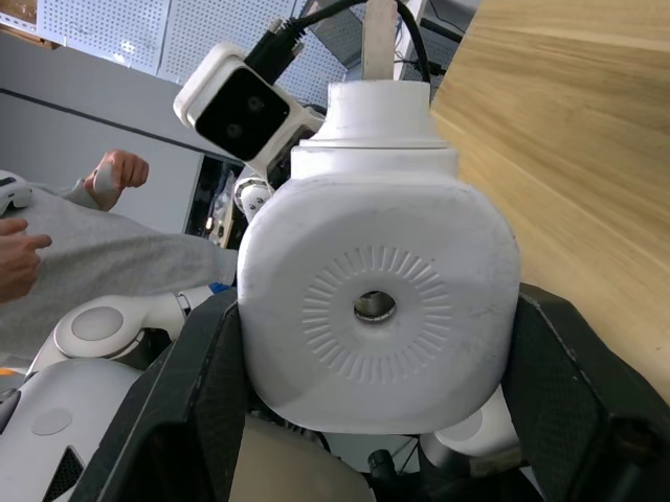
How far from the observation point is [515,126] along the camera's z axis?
48.1 cm

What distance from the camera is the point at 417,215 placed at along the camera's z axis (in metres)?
0.076

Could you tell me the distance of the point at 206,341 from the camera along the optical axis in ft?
0.235

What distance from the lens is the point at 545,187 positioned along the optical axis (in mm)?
413

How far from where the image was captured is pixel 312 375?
0.086 m

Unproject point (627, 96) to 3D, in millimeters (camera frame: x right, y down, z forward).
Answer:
(254, -132, 353)

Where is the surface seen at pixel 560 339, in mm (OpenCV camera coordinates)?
(38, 16, 68)

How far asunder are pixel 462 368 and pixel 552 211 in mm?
370

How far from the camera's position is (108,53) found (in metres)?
1.369

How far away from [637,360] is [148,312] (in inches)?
15.67

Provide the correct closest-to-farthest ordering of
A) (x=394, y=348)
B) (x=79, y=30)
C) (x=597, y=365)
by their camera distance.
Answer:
(x=597, y=365) < (x=394, y=348) < (x=79, y=30)

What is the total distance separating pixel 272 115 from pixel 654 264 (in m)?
0.292

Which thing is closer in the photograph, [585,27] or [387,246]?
[387,246]

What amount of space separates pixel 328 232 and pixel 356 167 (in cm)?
1.4

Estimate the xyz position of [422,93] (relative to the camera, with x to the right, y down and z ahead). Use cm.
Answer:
(1.7, -3.1, 8.2)

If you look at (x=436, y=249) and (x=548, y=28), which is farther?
(x=548, y=28)

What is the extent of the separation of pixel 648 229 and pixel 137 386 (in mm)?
366

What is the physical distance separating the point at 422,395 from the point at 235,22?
1563 mm

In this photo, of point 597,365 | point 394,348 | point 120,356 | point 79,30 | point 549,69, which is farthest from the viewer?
point 79,30

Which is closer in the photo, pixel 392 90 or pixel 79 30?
pixel 392 90

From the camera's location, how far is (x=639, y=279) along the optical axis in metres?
0.305

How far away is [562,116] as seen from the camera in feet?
1.363

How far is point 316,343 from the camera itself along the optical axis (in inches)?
3.30
